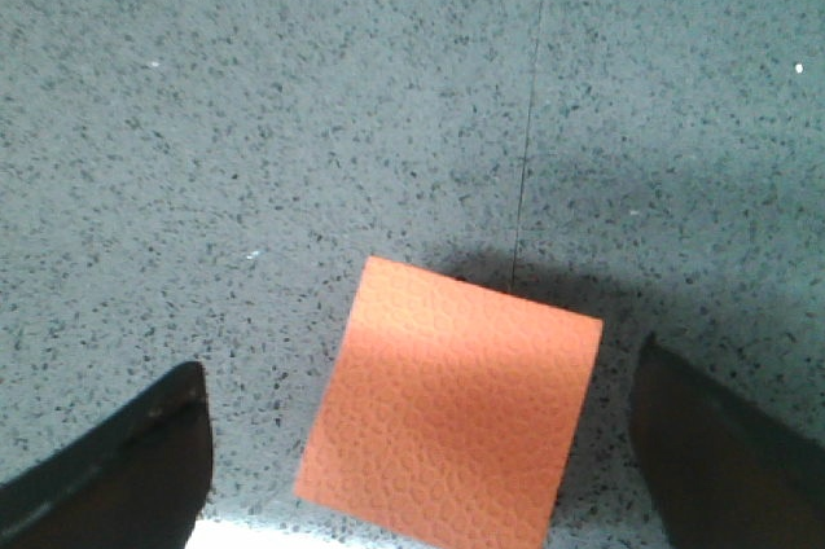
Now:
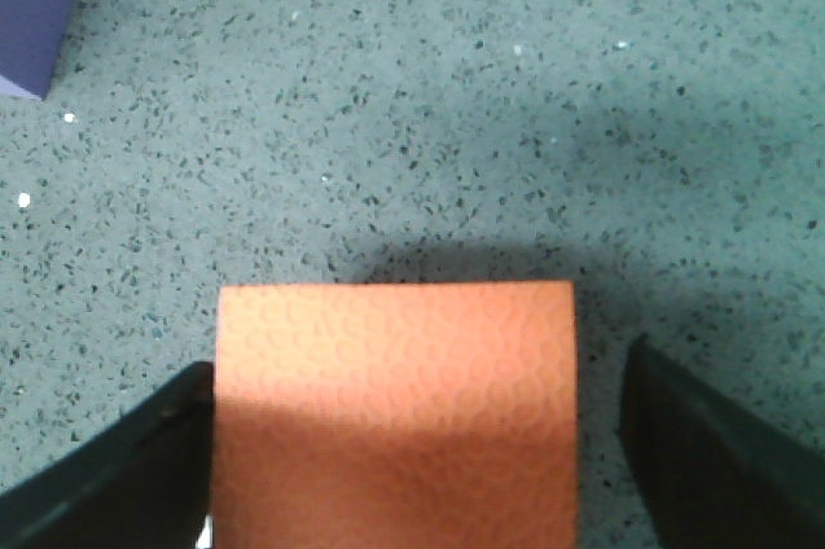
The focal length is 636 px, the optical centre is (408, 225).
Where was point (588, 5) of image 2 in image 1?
[132, 41]
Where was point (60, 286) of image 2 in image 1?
out of view
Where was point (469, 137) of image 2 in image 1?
[45, 126]
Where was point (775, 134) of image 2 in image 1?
[225, 121]
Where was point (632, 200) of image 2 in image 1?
[135, 164]
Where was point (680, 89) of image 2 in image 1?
[176, 94]
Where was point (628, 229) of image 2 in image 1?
[129, 183]
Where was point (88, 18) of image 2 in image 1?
out of view
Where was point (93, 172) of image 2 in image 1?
out of view
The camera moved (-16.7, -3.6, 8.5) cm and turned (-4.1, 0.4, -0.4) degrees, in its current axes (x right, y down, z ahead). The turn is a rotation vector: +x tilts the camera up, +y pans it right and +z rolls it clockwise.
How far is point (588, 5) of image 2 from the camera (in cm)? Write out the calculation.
Match in image 1: (132, 41)
Lens distortion: small
Corrected for the turn = (132, 41) rotated by (4.1, -0.4, 0.4) degrees = (122, -12)
Shift in x = 122 - 588 = -466 px
Pixels from centre = 122 - 408 = -286 px
Depth = (focal length * move right - pixels from centre * move ahead) / shift = (636 * (-16.7) - (-286) * 8.5) / (-466) = (-10621.2 - (-2431)) / (-466) = -8190.2 / (-466) = 17.6 cm
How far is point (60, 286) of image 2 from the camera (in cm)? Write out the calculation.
Match in image 1: out of view, so can't triangulate
Estimated depth ≈ 18.0 cm
